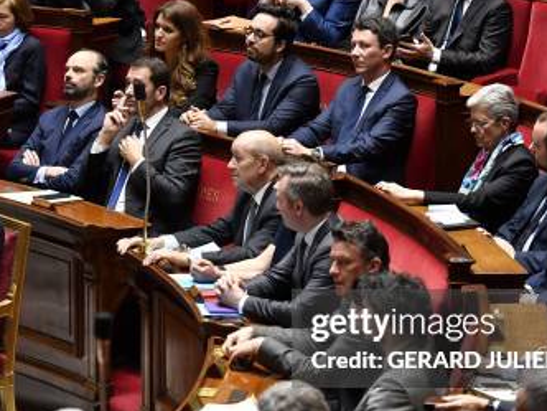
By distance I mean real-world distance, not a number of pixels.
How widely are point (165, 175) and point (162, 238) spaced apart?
0.61 metres

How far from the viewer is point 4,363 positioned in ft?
34.7

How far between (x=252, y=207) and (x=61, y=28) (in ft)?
12.1

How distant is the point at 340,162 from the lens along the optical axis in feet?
35.7

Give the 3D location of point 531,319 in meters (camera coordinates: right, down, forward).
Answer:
(0.57, 0.25, 8.23)

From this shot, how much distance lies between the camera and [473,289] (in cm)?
814

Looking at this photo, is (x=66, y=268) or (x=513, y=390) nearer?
(x=513, y=390)

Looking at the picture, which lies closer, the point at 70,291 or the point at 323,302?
the point at 323,302

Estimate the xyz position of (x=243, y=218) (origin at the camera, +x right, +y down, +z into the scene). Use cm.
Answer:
(-8, 4, 1012)

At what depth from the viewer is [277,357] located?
8.24 m

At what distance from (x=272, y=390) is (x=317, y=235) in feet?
6.39

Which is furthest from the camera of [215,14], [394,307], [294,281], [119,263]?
[215,14]

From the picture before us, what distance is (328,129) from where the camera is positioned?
444 inches

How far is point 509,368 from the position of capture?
8033mm

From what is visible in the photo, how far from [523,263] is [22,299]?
7.63 ft

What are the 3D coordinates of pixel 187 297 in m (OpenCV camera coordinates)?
(-0.22, 0.23, 9.43)

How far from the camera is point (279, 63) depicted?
11.6 metres

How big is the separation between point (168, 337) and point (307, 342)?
1.70 meters

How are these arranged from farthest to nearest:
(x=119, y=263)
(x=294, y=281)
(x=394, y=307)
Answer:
(x=119, y=263), (x=294, y=281), (x=394, y=307)

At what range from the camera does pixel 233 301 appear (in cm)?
905

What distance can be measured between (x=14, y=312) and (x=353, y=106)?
4.30 feet

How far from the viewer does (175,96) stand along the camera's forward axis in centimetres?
1192

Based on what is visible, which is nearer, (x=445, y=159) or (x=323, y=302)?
(x=323, y=302)
